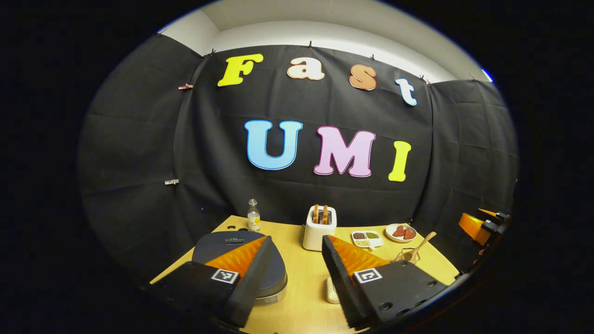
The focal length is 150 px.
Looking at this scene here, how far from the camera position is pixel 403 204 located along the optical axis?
0.807m

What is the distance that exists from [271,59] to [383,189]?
4.056 ft

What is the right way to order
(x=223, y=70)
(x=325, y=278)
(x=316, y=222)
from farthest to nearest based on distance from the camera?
(x=223, y=70) → (x=316, y=222) → (x=325, y=278)

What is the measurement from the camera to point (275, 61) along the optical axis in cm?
73.5

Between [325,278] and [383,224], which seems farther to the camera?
[383,224]

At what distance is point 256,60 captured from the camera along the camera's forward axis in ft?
2.413

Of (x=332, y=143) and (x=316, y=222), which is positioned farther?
(x=332, y=143)

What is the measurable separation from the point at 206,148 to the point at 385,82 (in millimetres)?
1305

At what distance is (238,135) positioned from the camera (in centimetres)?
82.0

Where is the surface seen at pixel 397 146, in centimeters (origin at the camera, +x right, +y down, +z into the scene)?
(62.7, -16.8, 77.2)

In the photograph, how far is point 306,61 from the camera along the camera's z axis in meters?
0.736

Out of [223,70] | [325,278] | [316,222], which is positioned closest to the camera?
[325,278]

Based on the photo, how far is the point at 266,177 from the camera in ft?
2.740

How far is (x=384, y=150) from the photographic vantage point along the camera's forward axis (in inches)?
31.03

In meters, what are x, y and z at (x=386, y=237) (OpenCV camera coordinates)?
(0.486, 0.422, 0.629)

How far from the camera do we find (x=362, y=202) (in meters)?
0.821

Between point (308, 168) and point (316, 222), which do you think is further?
point (308, 168)

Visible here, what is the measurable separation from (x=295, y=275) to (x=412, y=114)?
124.3 centimetres

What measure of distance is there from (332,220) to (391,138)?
67.0 centimetres

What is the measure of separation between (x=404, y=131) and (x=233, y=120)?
3.622ft

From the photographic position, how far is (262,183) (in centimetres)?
83.9

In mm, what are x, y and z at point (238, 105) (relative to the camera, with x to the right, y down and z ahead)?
(-369, -451, 785)

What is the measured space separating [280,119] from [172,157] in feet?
2.521
